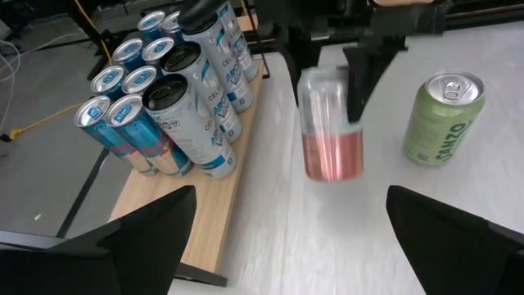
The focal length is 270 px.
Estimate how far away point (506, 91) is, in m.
0.396
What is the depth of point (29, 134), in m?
2.250
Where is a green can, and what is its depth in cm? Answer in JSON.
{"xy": [448, 105], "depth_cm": 27.4}
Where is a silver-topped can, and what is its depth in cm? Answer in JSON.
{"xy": [90, 115], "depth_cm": 33.2}
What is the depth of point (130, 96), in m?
0.330
